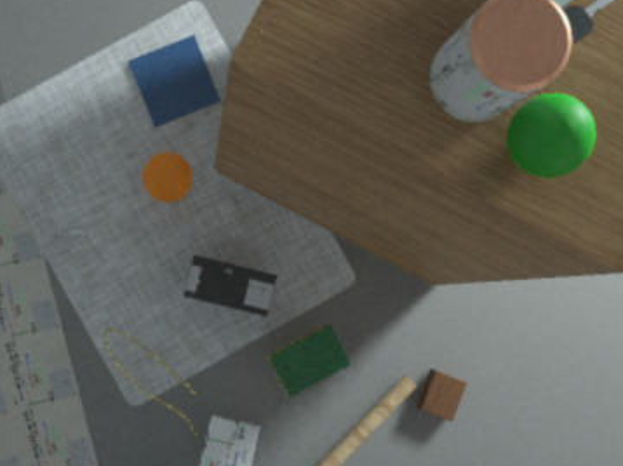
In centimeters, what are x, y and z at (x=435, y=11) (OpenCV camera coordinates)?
(10.3, -18.5, 74.6)

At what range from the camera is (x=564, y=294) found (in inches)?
52.94

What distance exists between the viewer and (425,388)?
1289 millimetres

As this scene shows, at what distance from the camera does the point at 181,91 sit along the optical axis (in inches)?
50.55

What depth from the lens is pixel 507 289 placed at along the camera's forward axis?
1333mm

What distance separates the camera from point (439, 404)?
1275 mm

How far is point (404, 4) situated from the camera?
0.743m

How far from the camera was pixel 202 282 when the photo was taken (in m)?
1.195

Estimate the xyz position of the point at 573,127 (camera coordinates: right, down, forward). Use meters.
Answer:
(0.198, -0.079, 0.683)

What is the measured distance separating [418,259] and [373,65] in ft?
1.562

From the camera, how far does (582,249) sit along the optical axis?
74.7 centimetres

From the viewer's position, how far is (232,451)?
4.038ft

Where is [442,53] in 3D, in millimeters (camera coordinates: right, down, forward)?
(103, -142, 707)
